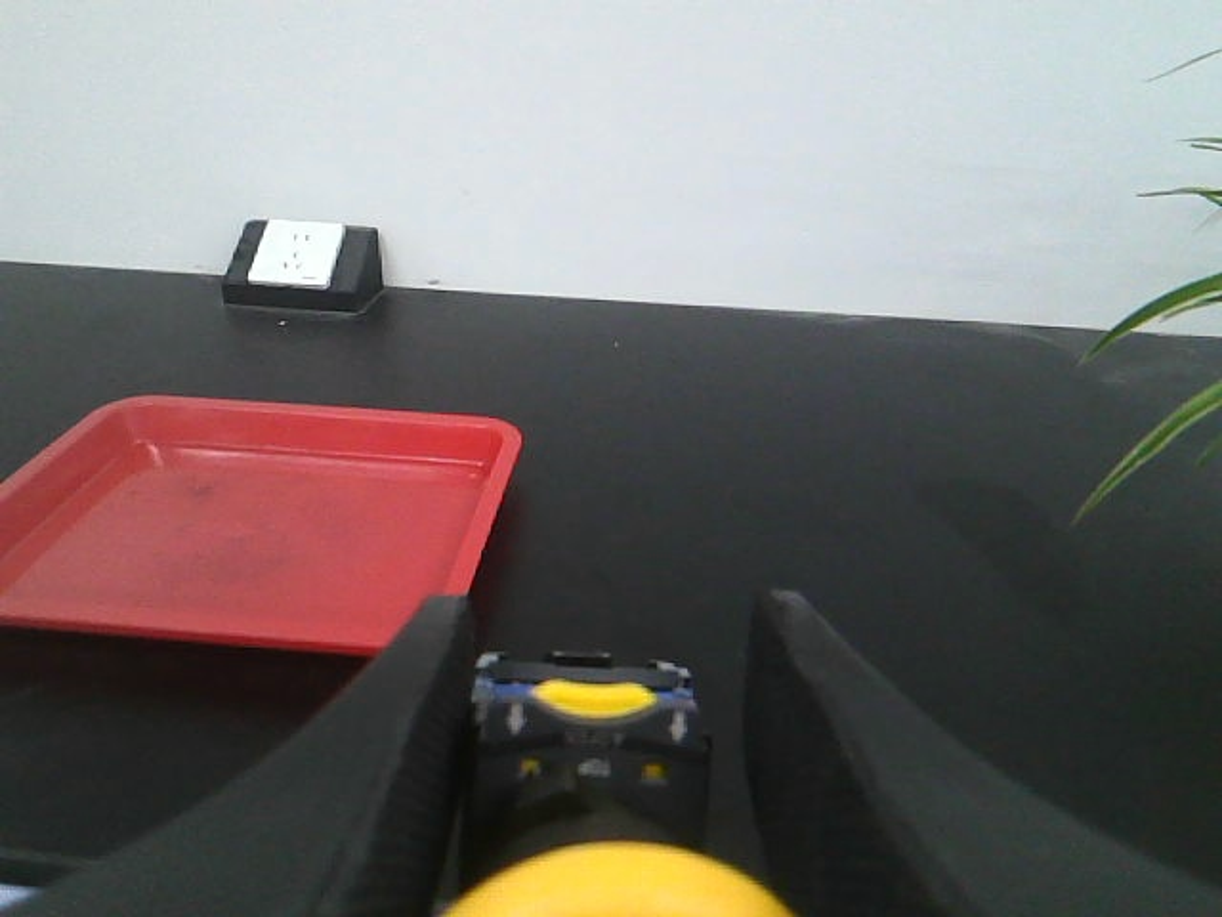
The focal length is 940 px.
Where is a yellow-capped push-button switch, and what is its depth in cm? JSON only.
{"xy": [596, 702], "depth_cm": 11.1}
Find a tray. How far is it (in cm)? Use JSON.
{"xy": [249, 524], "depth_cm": 65.3}
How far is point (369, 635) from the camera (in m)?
0.510
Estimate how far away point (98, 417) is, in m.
0.721
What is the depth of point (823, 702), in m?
0.089
